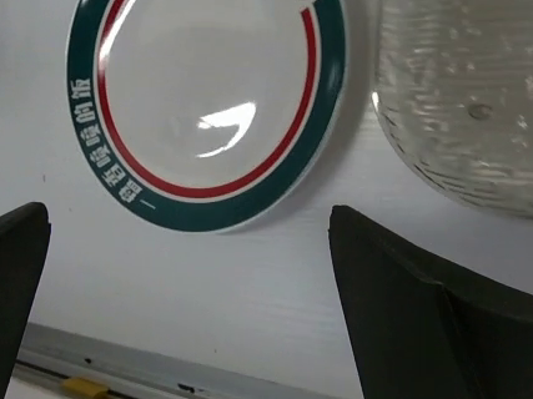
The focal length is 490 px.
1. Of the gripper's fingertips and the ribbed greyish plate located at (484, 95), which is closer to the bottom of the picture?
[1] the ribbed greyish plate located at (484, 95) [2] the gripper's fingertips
2
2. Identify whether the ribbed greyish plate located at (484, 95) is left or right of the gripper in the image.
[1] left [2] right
2
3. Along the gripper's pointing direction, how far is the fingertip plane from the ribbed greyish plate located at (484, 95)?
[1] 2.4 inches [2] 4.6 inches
1
